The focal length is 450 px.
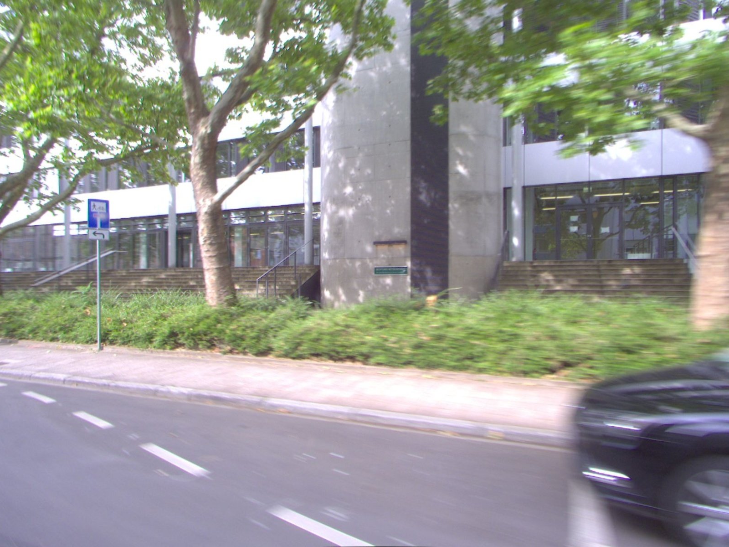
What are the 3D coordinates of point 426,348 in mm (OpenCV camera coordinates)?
(1027, 1199, 7372)

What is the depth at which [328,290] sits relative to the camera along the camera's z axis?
1721 cm

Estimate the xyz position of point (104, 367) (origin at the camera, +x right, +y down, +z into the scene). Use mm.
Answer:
(-4754, 1651, 8288)

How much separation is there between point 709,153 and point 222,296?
29.3 feet

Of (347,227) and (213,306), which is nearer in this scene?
(213,306)

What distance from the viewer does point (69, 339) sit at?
10.8 metres

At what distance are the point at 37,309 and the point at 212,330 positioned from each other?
290 inches

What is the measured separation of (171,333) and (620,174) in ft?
55.3

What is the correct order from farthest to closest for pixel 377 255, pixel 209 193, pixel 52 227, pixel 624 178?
pixel 52 227
pixel 624 178
pixel 377 255
pixel 209 193

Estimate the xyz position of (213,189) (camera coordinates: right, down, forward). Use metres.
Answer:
(-3.22, -1.72, 9.67)

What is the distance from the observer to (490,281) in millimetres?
15168

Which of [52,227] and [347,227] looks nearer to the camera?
[347,227]

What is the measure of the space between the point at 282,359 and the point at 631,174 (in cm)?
1576

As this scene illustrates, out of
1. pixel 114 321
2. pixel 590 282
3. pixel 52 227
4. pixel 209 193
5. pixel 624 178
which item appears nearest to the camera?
pixel 209 193

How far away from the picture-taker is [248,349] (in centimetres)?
870

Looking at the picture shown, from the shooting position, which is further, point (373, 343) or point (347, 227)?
point (347, 227)

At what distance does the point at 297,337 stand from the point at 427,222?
27.4ft

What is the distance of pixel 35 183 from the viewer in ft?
54.5

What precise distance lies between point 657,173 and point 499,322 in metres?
13.4

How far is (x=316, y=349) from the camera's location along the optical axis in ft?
26.4

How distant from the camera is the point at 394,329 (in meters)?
8.39

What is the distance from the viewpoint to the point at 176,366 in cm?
818

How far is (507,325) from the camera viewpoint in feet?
24.8
